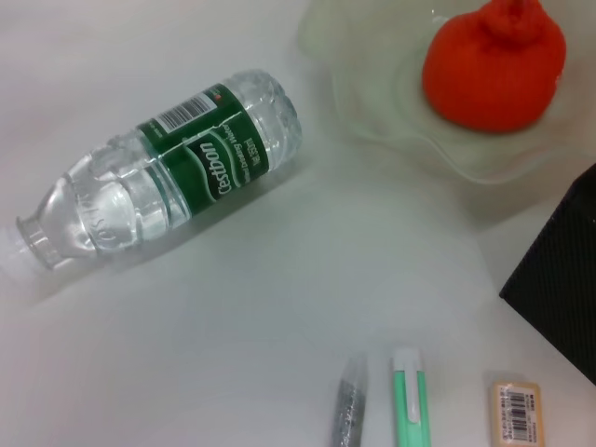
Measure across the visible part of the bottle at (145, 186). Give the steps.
Real span ≈ 5.8 cm
Opposite edges: (119, 135), (168, 230)
Span in pixels = sqrt((168 - 119)^2 + (230 - 135)^2) = 107 px
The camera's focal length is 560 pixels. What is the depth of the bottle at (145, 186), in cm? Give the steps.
Depth = focal length * real span / span in pixels = 560 * 5.8 / 107 = 30.4 cm
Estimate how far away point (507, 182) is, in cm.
35.0
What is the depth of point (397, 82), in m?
0.390
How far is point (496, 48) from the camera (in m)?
0.333
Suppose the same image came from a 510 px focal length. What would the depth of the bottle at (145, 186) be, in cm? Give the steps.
Depth = focal length * real span / span in pixels = 510 * 5.8 / 107 = 27.6 cm
